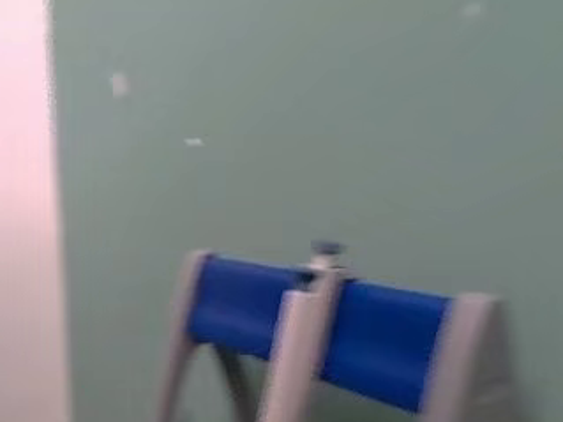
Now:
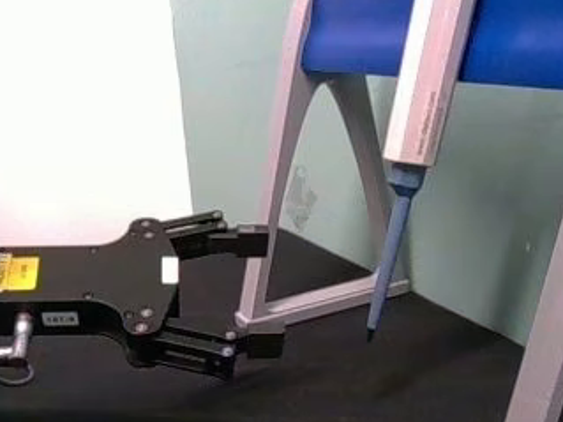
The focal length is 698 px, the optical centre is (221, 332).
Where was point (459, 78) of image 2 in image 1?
[319, 377]
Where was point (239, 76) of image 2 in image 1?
[123, 302]
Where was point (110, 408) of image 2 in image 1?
out of view
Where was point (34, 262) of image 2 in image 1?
out of view
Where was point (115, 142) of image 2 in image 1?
out of view
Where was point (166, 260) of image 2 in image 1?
out of view
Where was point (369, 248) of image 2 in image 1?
out of view
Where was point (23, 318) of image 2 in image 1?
out of view
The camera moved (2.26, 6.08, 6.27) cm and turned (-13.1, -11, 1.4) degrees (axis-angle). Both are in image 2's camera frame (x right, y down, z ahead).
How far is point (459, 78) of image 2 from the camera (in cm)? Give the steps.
Same point in image 1: (319, 377)
Lens distortion: small
Without the rotation = (319, 377) rotated by (13.1, 11, -1.4) degrees = (463, 210)
Parallax in y = 210 - 78 = 132 px
Pixels from centre = 210 - 332 = -122 px
Depth = (focal length * move down - pixels from centre * move ahead) / parallax = (698 * 6.08 - (-122) * 6.27) / 132 = (4243.84 - (-764.94)) / 132 = 5008.78 / 132 = 37.9 cm
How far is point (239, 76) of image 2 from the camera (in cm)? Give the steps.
Same point in image 1: (123, 302)
Lens distortion: small
Without the rotation = (123, 302) rotated by (13.1, 11, -1.4) degrees = (254, 139)
Parallax in y = 139 - 76 = 63 px
Pixels from centre = 139 - 332 = -193 px
Depth = (focal length * move down - pixels from centre * move ahead) / parallax = (698 * 6.08 - (-193) * 6.27) / 63 = (4243.84 - (-1210.11)) / 63 = 5453.95 / 63 = 86.6 cm
